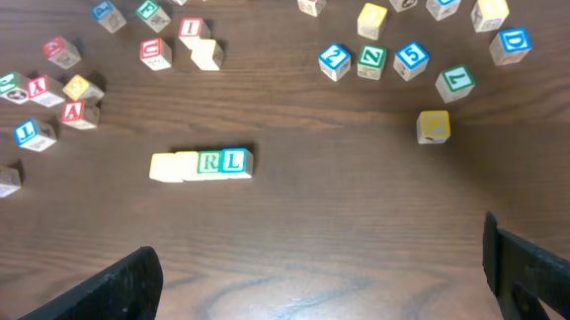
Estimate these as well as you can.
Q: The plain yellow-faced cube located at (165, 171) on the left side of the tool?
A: yes
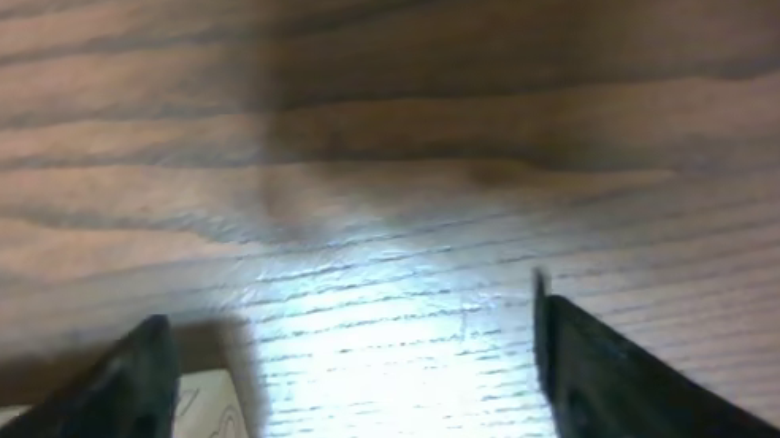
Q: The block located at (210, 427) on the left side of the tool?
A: yes
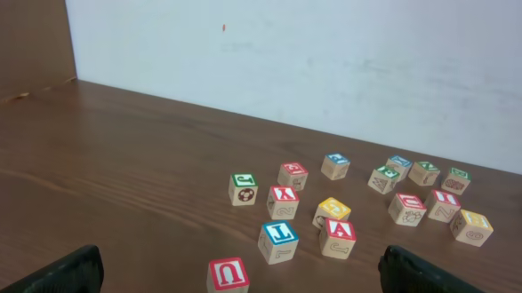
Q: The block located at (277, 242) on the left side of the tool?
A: no
